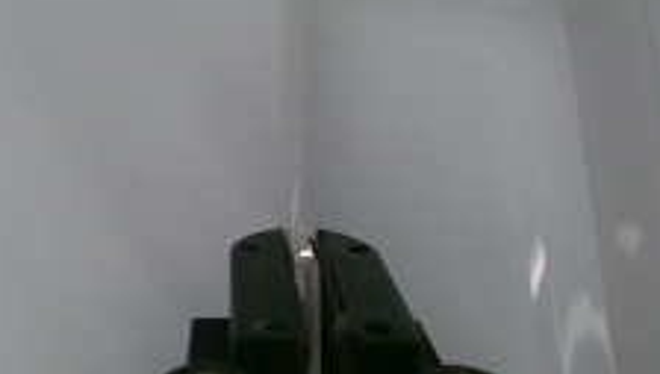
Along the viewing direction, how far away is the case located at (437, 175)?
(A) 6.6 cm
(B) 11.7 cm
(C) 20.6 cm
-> (B)
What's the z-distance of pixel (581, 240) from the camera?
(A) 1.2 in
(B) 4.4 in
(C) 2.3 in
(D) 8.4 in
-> (B)
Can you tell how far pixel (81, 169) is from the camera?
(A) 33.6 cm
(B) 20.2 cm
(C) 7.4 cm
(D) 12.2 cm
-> (D)
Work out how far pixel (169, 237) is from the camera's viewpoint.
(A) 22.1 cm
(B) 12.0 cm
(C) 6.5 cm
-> (B)
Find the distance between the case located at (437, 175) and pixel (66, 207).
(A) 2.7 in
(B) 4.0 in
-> (A)
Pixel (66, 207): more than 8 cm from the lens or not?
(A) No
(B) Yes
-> (B)
